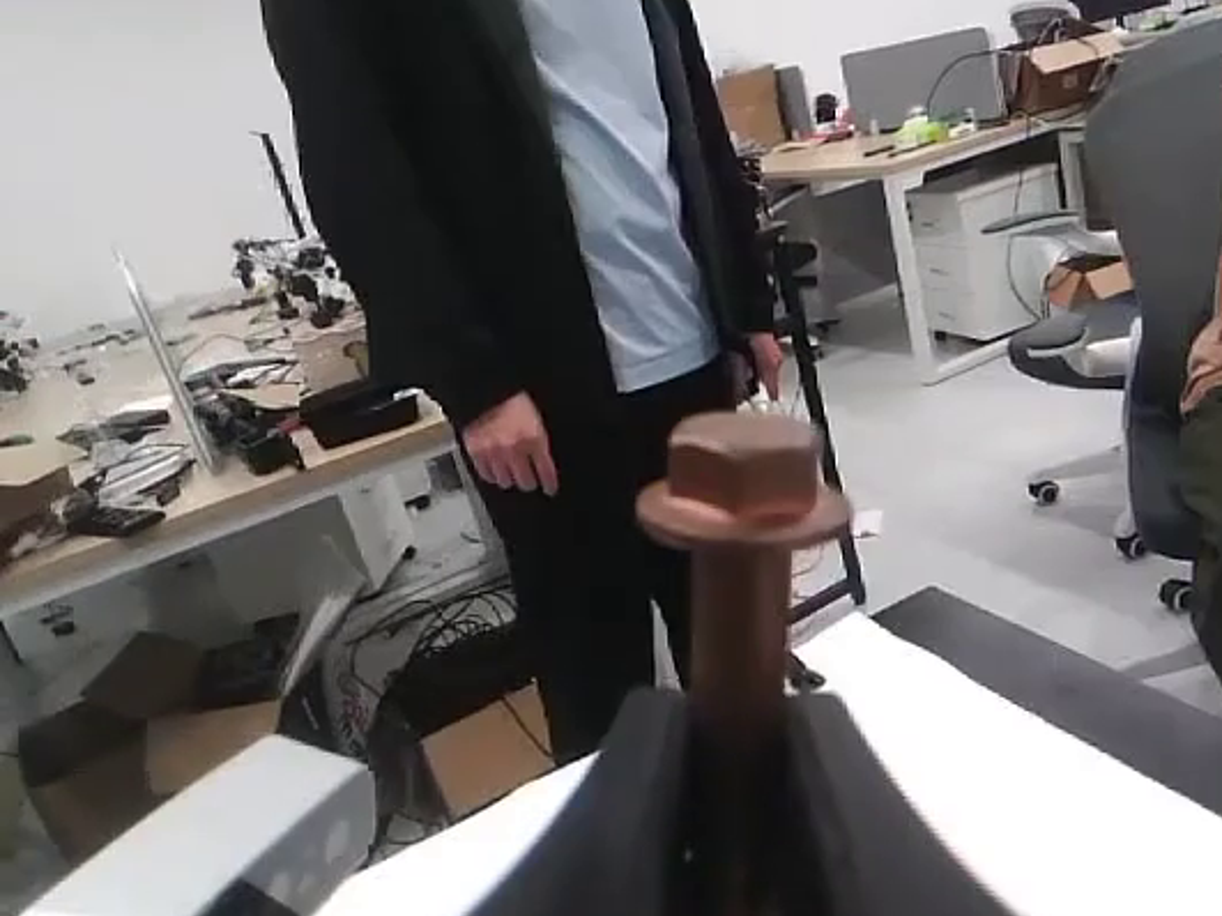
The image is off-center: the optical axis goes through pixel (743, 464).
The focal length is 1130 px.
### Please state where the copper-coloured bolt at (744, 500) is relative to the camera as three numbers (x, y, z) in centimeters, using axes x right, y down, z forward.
(0.0, 0.3, 10.3)

